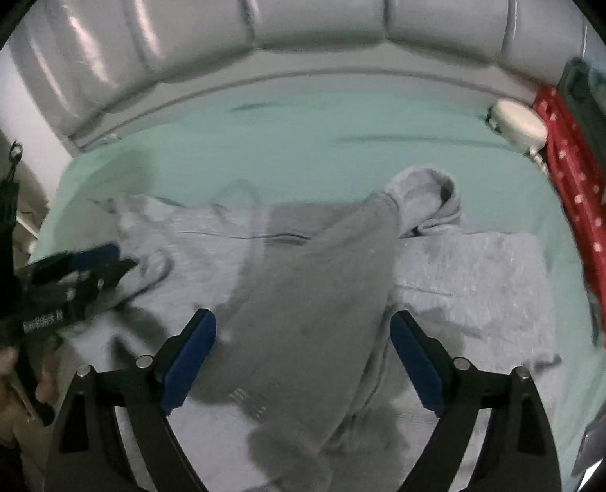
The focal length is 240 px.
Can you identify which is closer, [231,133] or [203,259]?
[203,259]

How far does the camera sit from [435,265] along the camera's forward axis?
0.151 m

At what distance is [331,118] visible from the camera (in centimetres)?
27.2

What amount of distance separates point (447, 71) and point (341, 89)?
0.170 metres

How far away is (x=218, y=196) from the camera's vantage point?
0.238m

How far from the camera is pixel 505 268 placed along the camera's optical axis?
0.135 meters

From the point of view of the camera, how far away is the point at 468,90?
9.56 inches

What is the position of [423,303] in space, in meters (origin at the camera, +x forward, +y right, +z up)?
(0.142, 0.081, -0.038)

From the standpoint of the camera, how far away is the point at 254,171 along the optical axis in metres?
0.245

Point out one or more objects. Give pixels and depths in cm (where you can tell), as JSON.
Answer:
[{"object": "padded grey headboard", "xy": [306, 36]}, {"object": "mint-green bed sheet", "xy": [306, 138], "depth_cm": 25.8}, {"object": "rumpled light grey fleece garment", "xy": [462, 271], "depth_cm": 14.3}]

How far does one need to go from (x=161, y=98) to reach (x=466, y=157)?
482 mm

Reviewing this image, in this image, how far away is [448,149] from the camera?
22.8 cm

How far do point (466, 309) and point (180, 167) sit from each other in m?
0.345

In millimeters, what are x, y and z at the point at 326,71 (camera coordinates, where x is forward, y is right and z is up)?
(275, 33, 251)

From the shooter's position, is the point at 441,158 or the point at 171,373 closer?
the point at 171,373

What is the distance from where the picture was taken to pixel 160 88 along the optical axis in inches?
11.44

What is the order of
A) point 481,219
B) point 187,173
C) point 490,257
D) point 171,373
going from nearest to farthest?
point 171,373
point 490,257
point 481,219
point 187,173

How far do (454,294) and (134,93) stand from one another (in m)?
0.539
